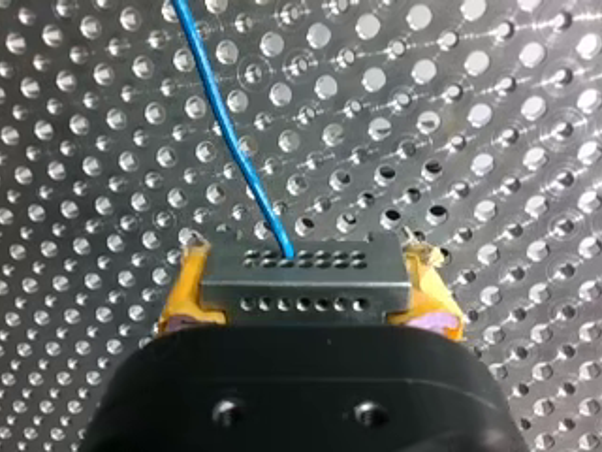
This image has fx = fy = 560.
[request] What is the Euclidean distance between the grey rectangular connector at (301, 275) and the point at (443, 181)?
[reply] 147 mm.
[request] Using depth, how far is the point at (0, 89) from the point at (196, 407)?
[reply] 260 mm.
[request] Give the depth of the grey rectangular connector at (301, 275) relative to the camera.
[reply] 110 mm.
